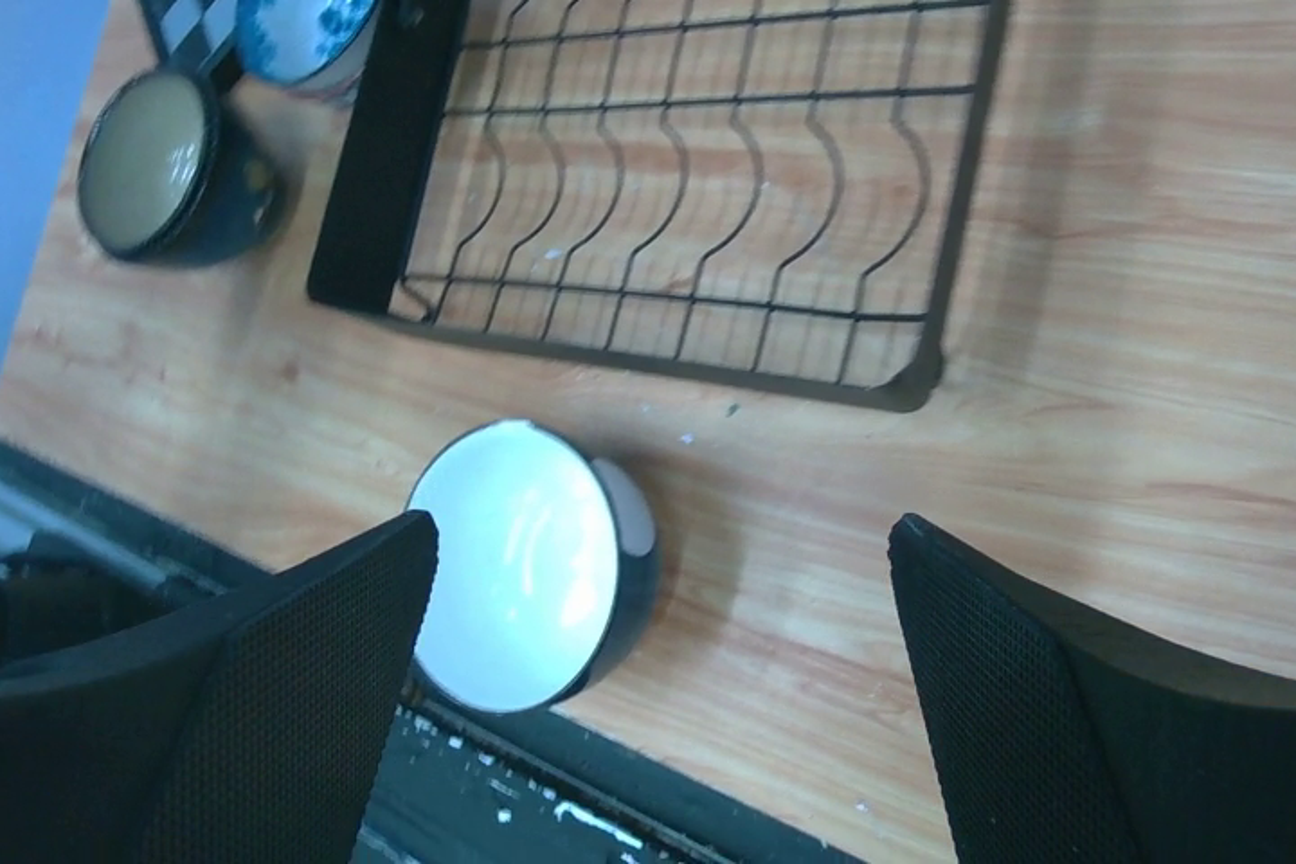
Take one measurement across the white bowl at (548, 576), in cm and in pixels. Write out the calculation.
Real size ≈ 11.0 cm
Opposite edges: (529, 423), (539, 707)
Apparent size = sqrt((539 - 529)^2 + (707 - 423)^2) = 284 px
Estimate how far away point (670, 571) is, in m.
0.34
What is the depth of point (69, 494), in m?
0.56
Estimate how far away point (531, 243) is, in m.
0.39
